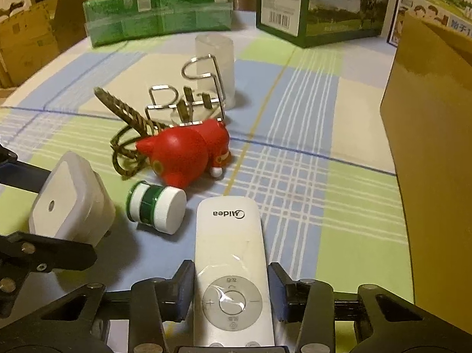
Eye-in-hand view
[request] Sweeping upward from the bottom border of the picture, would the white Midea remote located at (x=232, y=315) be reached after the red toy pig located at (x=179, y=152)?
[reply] no
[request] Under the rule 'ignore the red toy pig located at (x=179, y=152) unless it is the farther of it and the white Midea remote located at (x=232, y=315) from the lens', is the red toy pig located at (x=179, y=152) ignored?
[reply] no
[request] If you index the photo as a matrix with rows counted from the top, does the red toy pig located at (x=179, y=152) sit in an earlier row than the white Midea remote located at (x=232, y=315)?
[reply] yes
